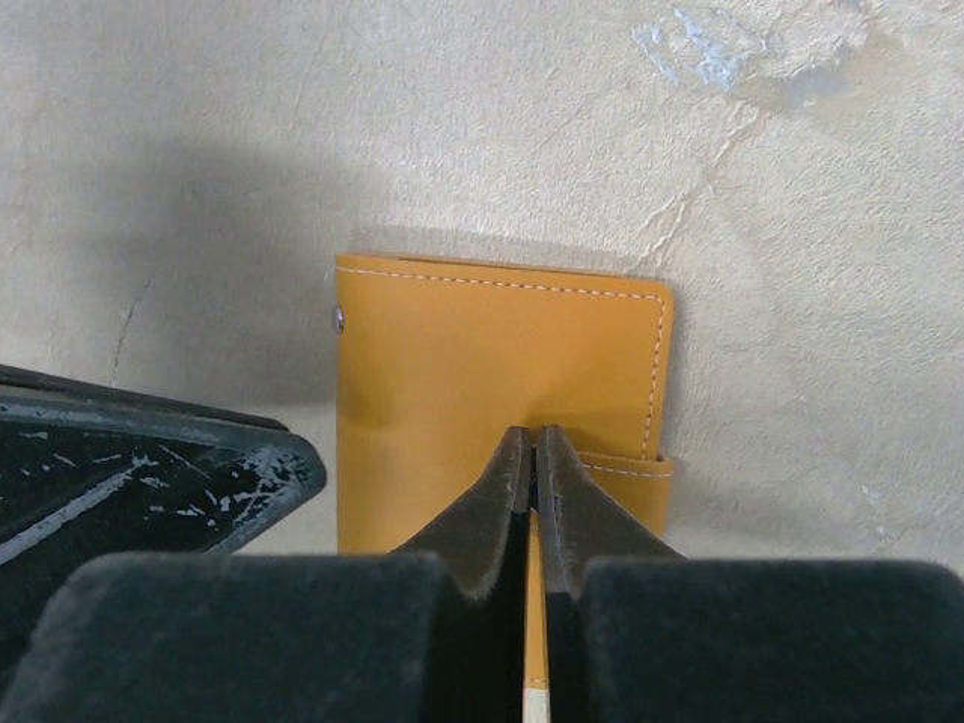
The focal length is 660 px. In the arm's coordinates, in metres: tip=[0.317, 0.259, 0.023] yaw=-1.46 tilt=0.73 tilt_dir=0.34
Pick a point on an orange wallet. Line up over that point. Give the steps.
Orange wallet: pixel (487, 347)
Going straight down, the gripper lands at: (547, 421)
Gap right in the image: about -0.012 m
Gap up in the image: about 0.019 m
Image right, in the arm's axes = (cos(yaw), sin(yaw)) = (cos(-1.46), sin(-1.46)) = (0.111, -0.994)
Image up, in the arm's axes = (-sin(yaw), cos(yaw)) = (0.994, 0.111)
Move = gap right * image right + gap up * image up = -0.012 * (0.111, -0.994) + 0.019 * (0.994, 0.111) = (0.018, 0.014) m
New position = tip + move = (0.317, 0.259) + (0.018, 0.014) = (0.335, 0.273) m
Length of the move = sqrt(0.018^2 + 0.014^2) = 0.023 m
Lined up already (within 0.02 m)? 0.023 >= 0.02, so no
